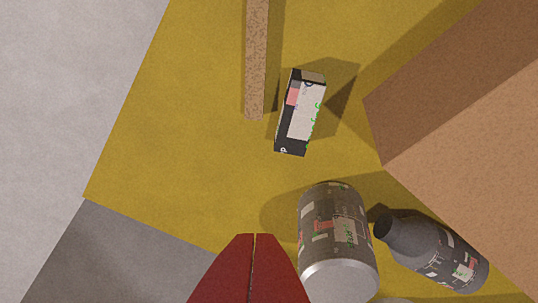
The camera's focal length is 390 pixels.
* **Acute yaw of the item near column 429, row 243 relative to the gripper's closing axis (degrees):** 33°
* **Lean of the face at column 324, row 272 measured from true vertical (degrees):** 88°
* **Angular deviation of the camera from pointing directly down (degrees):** 36°
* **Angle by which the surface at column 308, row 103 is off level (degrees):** 0°
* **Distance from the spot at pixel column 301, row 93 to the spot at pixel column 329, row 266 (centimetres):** 15 cm
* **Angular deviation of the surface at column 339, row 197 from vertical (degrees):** 0°
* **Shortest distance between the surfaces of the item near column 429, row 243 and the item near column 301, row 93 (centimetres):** 12 cm
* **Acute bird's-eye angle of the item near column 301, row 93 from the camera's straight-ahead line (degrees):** 8°
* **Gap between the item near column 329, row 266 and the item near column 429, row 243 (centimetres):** 1 cm
